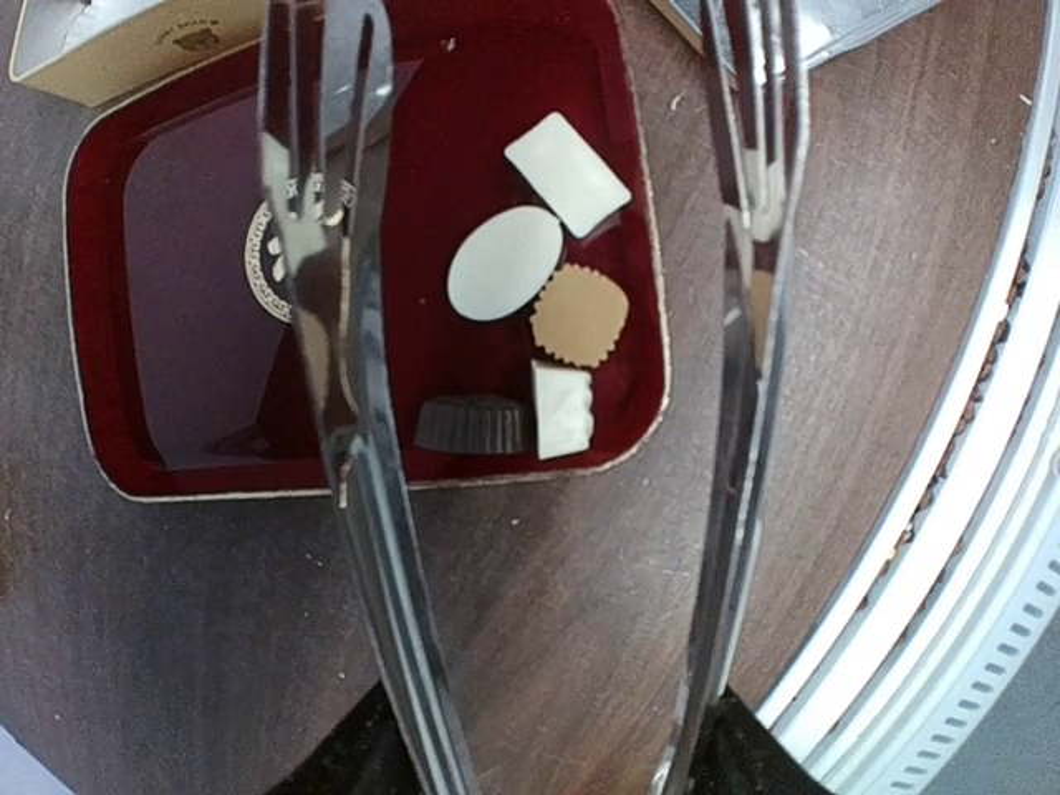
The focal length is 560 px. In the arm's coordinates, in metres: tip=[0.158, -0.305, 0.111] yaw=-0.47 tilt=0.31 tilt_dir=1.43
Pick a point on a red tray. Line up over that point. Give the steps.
Red tray: pixel (192, 390)
Where the gripper would land: (579, 526)
Gap right in the picture ~ -0.158 m
Gap up in the picture ~ 0.048 m
Picture right, in the arm's axes = (cos(yaw), sin(yaw)) = (cos(-0.47), sin(-0.47)) = (0.892, -0.453)
Picture up, in the arm's axes = (-sin(yaw), cos(yaw)) = (0.453, 0.892)
Move = gap right * picture right + gap up * picture up = -0.158 * (0.892, -0.453) + 0.048 * (0.453, 0.892) = (-0.119, 0.114) m
Goal = tip + move = (0.158, -0.305) + (-0.119, 0.114) = (0.039, -0.191) m
Distance to move = sqrt((-0.119)**2 + 0.114**2) = 0.165 m
Lined up before the move (within 0.02 m)? 0.165 >= 0.02, so no
